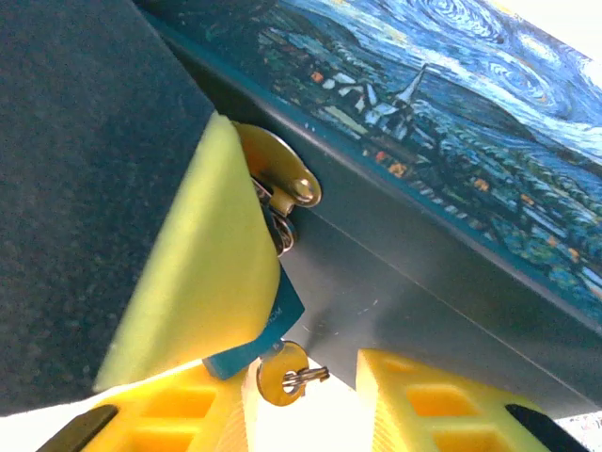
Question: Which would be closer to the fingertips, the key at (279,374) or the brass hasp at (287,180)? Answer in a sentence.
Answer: Closest is the key.

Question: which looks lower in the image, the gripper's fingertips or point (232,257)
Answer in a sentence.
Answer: The gripper's fingertips are lower in the image.

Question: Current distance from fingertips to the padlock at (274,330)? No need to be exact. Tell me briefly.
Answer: About 1 inch.

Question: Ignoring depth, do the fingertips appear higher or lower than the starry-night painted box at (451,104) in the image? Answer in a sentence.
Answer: The fingertips are lower in the image.

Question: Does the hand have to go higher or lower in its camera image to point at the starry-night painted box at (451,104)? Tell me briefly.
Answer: Needs to go up.

